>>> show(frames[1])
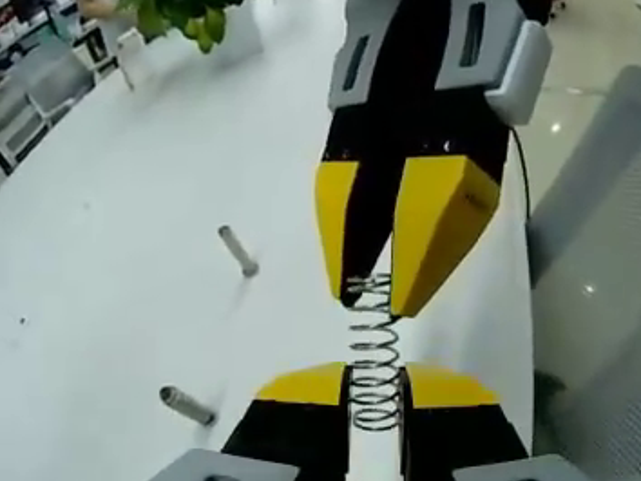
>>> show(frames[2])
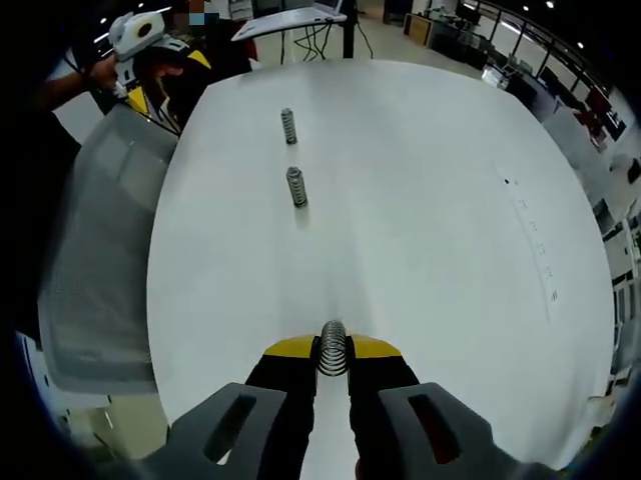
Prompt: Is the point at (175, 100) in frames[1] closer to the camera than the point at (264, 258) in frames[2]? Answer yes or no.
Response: no

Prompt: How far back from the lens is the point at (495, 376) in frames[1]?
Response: 231 millimeters

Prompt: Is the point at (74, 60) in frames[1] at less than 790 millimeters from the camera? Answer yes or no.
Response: no

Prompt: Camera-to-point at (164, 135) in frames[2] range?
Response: 282 millimeters

